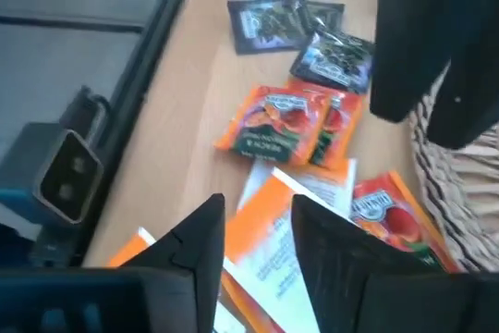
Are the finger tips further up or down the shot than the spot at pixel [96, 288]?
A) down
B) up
B) up

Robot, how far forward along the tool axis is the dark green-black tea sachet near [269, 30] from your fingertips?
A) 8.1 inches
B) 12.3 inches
A) 8.1 inches

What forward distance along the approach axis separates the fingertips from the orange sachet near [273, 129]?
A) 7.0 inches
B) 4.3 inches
B) 4.3 inches

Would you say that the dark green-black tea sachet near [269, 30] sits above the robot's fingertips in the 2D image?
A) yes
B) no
A) yes

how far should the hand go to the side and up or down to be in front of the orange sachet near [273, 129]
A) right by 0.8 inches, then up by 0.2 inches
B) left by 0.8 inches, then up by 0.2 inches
A) right by 0.8 inches, then up by 0.2 inches

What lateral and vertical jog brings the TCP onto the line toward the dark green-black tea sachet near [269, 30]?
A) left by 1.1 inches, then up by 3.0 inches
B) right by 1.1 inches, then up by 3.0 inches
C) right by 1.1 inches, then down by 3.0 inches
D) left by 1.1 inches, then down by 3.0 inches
B) right by 1.1 inches, then up by 3.0 inches

